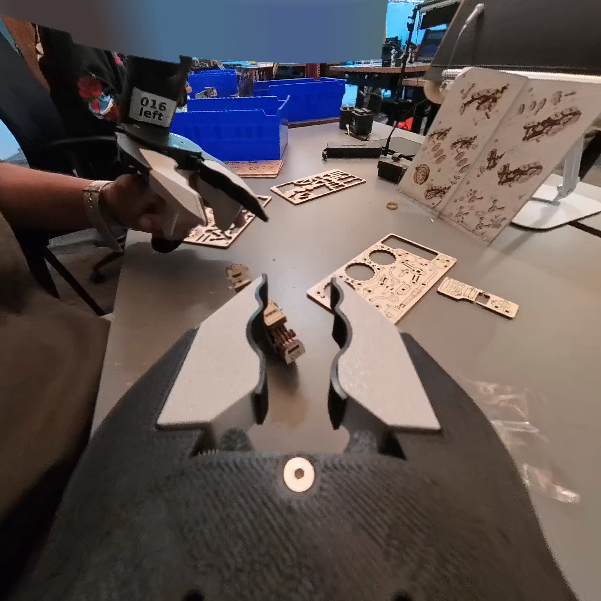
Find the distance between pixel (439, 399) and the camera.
about 6.9 centimetres

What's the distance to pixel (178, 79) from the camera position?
about 23.9 centimetres

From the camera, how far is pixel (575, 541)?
about 12.9 centimetres

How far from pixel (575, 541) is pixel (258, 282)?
about 20.8 centimetres

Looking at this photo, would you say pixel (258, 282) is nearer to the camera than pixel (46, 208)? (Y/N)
Y

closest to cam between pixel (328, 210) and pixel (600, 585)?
pixel (600, 585)

